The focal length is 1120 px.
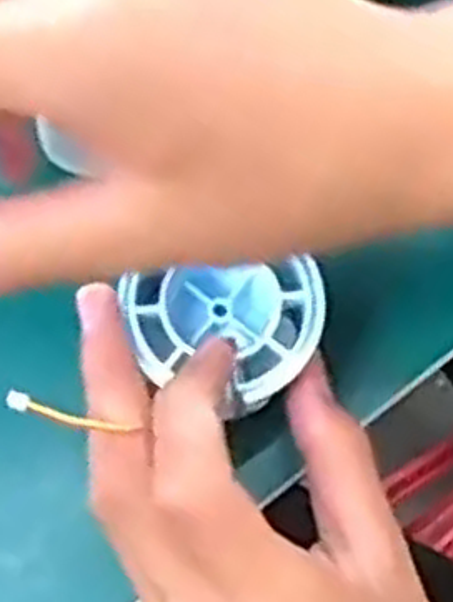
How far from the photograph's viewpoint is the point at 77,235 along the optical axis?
244 mm

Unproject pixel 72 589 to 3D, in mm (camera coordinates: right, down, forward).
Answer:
(-46, 87, 337)

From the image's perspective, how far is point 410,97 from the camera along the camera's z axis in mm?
242

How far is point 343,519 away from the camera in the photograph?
307mm

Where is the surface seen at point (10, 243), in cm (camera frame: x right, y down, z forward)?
(-4.7, -1.3, 24.6)

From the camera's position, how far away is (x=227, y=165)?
23.5 cm

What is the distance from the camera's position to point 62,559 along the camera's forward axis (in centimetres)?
33.9

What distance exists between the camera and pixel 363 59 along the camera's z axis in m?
0.240

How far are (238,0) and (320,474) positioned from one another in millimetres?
137

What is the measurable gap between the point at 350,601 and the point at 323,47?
13.8cm

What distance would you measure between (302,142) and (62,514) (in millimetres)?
159

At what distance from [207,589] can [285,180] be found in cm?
10.6

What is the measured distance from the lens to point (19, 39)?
0.728ft

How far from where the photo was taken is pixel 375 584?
0.302 m

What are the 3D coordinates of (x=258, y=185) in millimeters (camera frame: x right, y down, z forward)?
(7, -24, 238)

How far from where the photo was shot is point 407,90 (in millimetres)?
242

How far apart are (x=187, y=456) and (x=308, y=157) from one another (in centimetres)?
8.0
